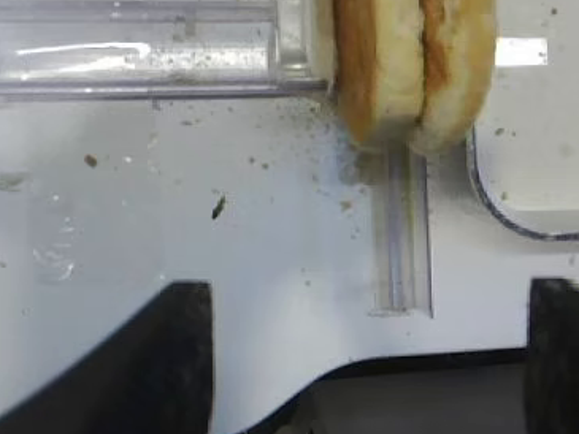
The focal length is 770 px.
<question>Depth to pixel (560, 35), please. Report lengths in centimeters. Roughly is fine. Spell it out.</question>
<answer>Thirty centimetres.</answer>
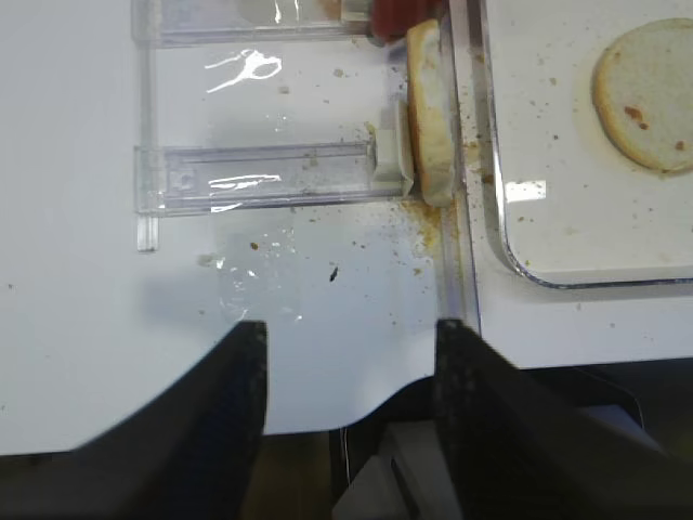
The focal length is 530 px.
<question>Depth to pixel (351, 339), please. Report lengths in centimeters. Roughly is fine. Spell it out.</question>
<answer>Twenty-nine centimetres.</answer>
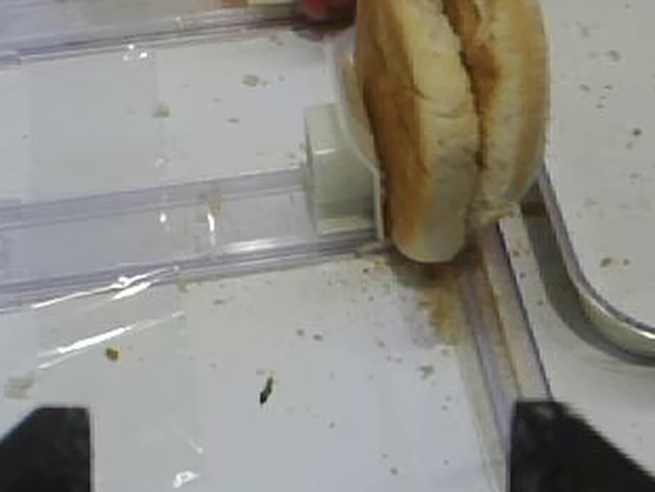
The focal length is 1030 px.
<question>Depth to pixel (181, 268), please. Report lengths in centimeters. Roughly is fine. Spell it out.</question>
<answer>Thirty-two centimetres.</answer>
